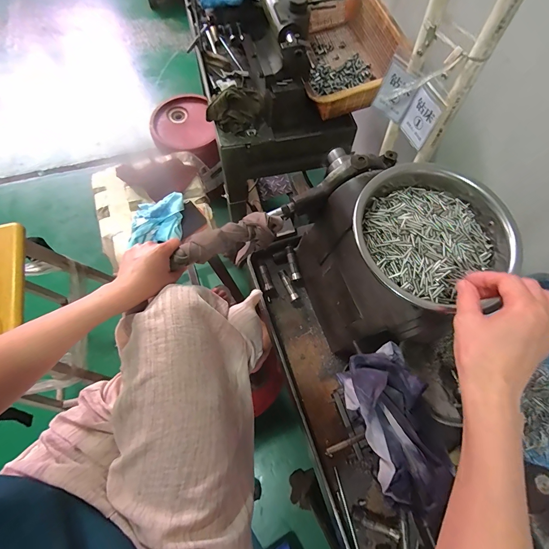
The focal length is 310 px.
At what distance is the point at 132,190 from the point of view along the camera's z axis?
0.752 meters

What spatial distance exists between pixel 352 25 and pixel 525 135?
57.8 centimetres

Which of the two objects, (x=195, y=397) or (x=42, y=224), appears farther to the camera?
(x=42, y=224)

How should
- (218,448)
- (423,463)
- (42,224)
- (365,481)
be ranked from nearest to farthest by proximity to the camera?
(423,463)
(218,448)
(365,481)
(42,224)

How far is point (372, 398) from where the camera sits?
1.187 feet

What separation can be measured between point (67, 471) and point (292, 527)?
989 millimetres

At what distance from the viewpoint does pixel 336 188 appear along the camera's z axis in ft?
1.479

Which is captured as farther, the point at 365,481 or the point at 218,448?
the point at 365,481

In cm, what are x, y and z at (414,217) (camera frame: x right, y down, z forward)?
(16.4, -6.7, 36.0)

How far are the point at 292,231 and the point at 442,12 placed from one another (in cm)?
42.1

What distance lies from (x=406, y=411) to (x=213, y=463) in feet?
0.787

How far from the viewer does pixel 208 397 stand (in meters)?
0.390

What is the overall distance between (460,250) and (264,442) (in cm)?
106.4

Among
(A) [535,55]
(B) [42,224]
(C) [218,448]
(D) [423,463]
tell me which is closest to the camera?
(D) [423,463]

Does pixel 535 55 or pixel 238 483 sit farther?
pixel 535 55

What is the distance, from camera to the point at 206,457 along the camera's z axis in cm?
37.2

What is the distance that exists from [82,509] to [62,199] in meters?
1.570

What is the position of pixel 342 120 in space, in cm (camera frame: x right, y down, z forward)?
(18.5, -41.9, 82.9)

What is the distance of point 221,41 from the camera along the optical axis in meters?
0.941

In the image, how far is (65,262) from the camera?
0.827m

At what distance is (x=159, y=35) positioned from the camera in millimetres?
2021

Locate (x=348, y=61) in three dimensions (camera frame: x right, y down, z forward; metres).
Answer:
(0.215, -0.617, 0.876)

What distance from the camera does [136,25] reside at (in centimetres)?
198.5
